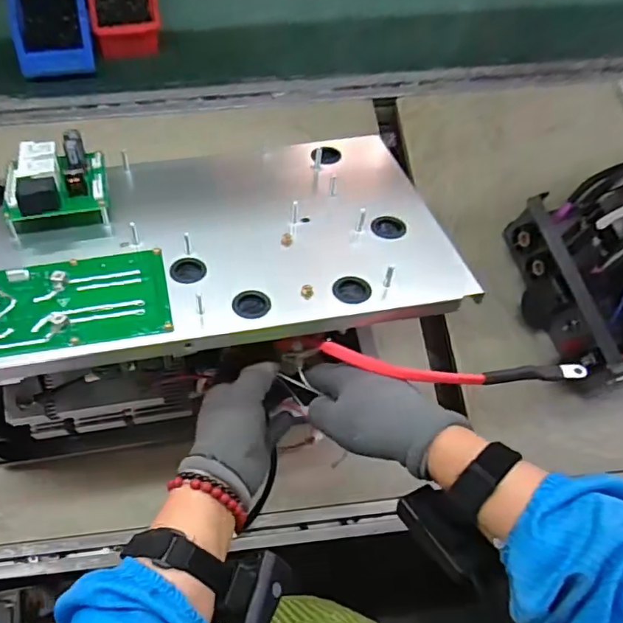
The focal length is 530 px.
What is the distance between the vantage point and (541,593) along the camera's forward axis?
31.8 centimetres

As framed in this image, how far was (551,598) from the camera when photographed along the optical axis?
0.315 m

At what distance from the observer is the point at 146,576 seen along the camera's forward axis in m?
0.303

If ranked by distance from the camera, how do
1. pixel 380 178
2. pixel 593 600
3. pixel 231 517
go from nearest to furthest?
1. pixel 593 600
2. pixel 231 517
3. pixel 380 178

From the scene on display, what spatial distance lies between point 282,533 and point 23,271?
1.407ft

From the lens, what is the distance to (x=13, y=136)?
2.594 ft

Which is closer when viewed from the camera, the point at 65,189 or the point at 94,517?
the point at 65,189

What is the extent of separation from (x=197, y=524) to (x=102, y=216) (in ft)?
0.936

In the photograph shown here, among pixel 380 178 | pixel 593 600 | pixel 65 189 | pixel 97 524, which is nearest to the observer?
pixel 593 600

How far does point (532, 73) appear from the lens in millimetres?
978

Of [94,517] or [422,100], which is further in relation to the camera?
[422,100]

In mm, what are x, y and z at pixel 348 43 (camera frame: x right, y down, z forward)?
(41, -399, 947)

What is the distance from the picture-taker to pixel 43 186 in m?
0.452

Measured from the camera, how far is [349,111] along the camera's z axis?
2.983 ft

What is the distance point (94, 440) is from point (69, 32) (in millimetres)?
618

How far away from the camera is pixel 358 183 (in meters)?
0.542

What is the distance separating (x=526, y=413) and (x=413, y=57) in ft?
1.949

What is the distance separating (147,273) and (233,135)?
0.516 m

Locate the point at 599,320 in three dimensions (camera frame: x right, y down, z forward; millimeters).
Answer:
(329, 22, 704)

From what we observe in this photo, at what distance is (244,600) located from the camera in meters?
0.330

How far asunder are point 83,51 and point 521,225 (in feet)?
2.151

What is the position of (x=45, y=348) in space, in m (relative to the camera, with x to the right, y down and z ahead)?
(-0.198, 0.027, 0.368)

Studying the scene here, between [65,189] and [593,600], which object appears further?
[65,189]
